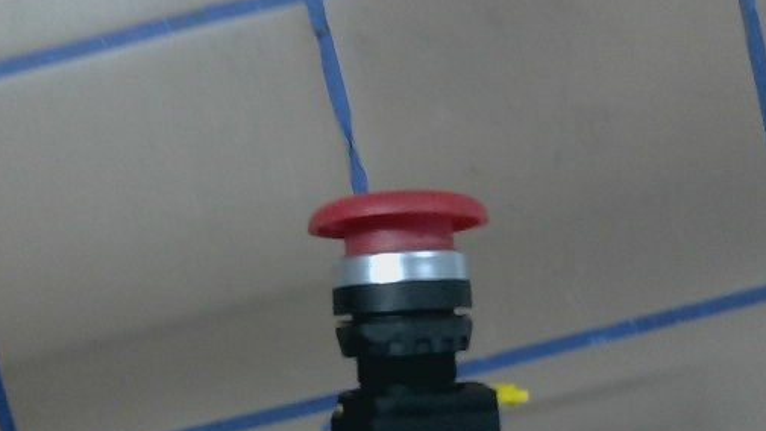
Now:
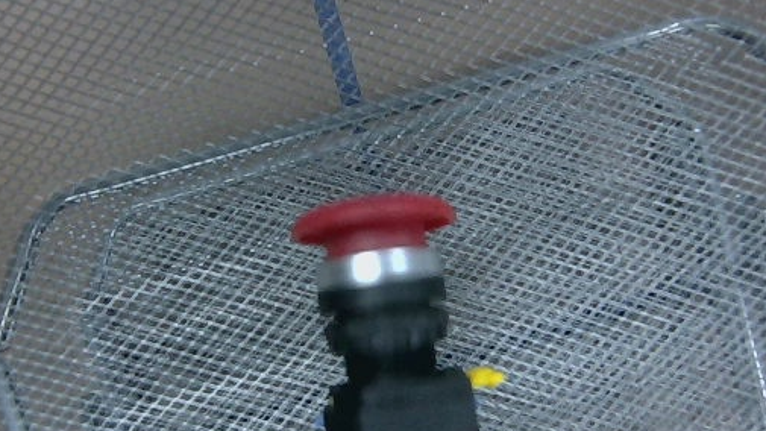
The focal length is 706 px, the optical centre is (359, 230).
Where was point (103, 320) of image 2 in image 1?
out of view
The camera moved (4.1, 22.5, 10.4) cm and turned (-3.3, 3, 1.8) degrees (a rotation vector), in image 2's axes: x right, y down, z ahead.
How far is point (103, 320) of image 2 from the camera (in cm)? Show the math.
In image 1: out of view, so can't triangulate
Depth by eye ≈ 32.8 cm
